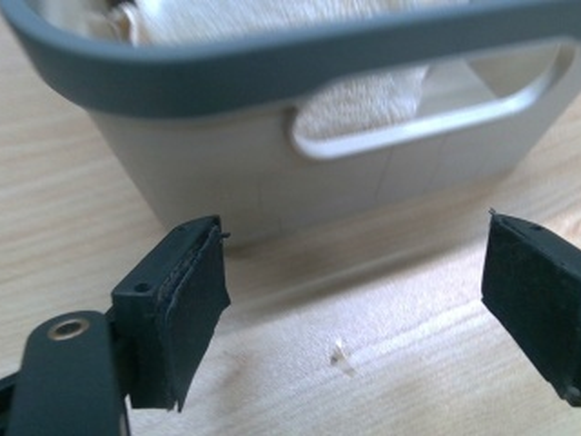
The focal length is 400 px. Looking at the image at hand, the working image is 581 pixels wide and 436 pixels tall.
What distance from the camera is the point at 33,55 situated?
82 mm

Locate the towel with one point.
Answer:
(356, 95)

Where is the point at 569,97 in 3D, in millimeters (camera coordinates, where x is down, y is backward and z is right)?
(-43, -135, 100)

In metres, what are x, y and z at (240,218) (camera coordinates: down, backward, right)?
(0.000, -0.136, -0.017)

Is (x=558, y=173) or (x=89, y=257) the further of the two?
(x=558, y=173)

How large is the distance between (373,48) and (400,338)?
97 mm

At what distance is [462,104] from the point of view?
0.646ft

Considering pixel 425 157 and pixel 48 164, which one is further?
pixel 48 164

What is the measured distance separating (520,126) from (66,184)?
18.3 cm

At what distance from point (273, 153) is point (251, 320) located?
63 mm

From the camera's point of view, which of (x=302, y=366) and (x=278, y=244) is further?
(x=278, y=244)

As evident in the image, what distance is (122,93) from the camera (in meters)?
0.080

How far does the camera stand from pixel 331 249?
0.511 feet

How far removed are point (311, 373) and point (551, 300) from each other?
0.079 meters

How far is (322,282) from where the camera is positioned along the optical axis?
5.82 inches

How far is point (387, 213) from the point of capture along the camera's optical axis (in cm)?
16.5

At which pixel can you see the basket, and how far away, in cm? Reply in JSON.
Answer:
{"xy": [202, 153], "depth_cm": 10.1}

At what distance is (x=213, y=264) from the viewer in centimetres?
9.3

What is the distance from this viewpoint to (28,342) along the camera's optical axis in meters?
0.063
